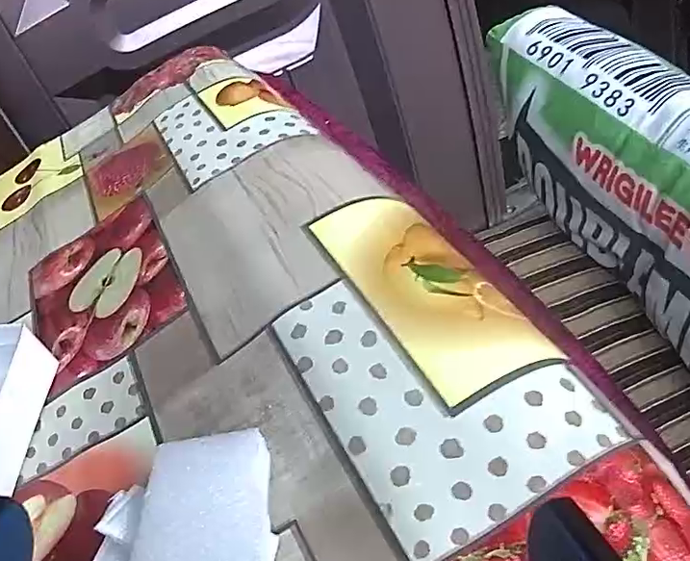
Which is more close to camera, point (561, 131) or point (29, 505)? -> point (29, 505)
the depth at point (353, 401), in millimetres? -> about 273 millimetres
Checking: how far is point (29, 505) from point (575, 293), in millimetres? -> about 463 millimetres
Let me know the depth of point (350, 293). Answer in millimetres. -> about 316 millimetres
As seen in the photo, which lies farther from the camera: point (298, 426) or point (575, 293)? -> point (575, 293)
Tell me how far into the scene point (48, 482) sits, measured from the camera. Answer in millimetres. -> about 298 millimetres
